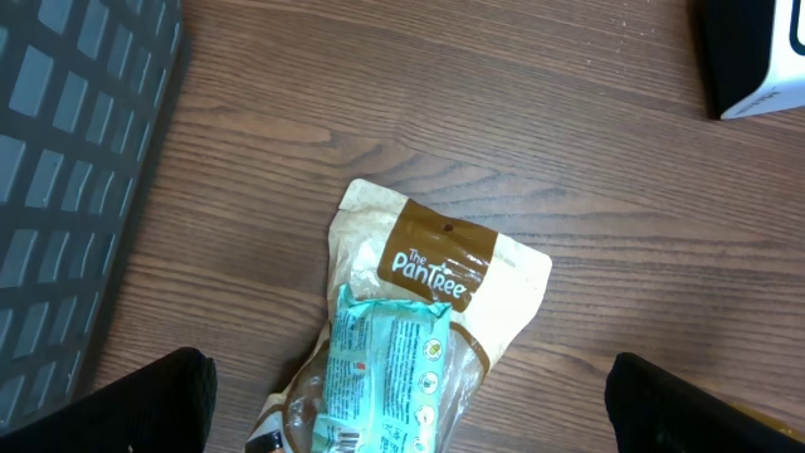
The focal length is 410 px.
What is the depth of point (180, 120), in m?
0.30
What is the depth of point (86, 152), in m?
0.20
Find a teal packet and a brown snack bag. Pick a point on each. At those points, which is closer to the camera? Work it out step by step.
Teal packet: pixel (379, 414), depth ≈ 24.5 cm
Brown snack bag: pixel (411, 253), depth ≈ 27.1 cm
Comparison: 24.5 < 27.1
Answer: teal packet
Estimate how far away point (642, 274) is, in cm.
31.8
